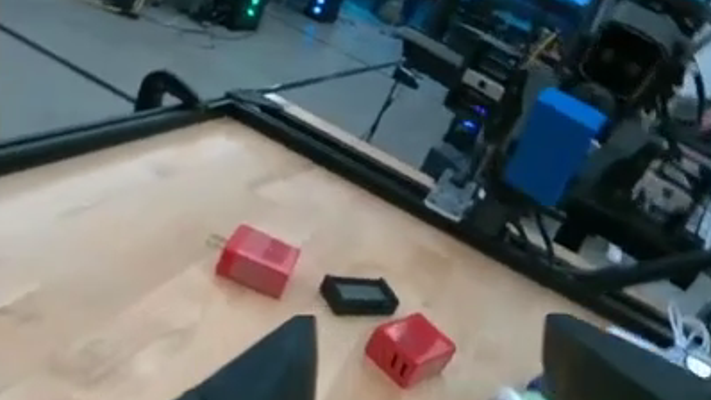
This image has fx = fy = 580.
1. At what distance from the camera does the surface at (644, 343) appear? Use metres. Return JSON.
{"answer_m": 0.620}
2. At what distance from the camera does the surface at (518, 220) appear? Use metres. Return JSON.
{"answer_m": 0.729}
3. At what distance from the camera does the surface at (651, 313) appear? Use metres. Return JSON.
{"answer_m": 0.707}
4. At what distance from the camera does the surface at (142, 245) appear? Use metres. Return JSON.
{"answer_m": 0.450}
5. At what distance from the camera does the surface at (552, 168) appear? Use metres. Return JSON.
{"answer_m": 0.320}
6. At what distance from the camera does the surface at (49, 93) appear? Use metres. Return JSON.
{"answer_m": 2.579}
